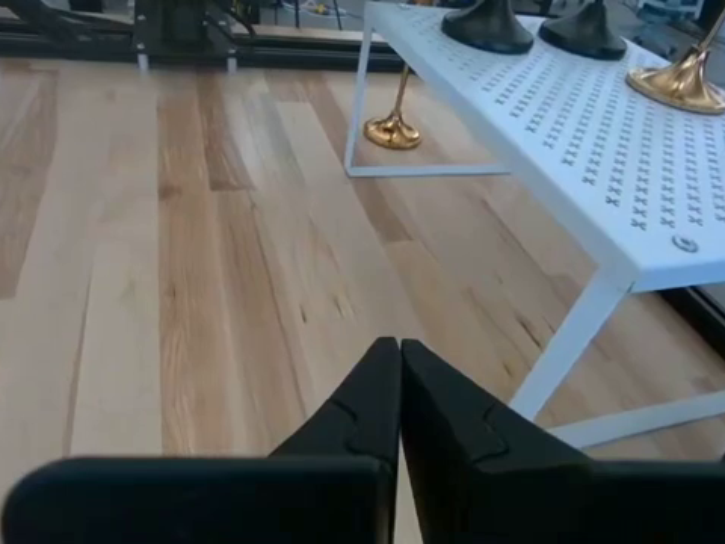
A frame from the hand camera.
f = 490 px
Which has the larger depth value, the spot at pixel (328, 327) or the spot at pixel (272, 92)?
spot at pixel (272, 92)
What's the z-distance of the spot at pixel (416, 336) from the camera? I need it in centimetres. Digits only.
34.3
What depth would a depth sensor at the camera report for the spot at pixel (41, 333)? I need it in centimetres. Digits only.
29.2
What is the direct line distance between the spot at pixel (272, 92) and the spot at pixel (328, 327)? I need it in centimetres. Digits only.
38.2
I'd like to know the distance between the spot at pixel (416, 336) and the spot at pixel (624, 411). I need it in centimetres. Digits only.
14.3
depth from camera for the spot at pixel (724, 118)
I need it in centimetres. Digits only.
31.8
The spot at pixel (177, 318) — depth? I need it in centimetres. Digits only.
31.8
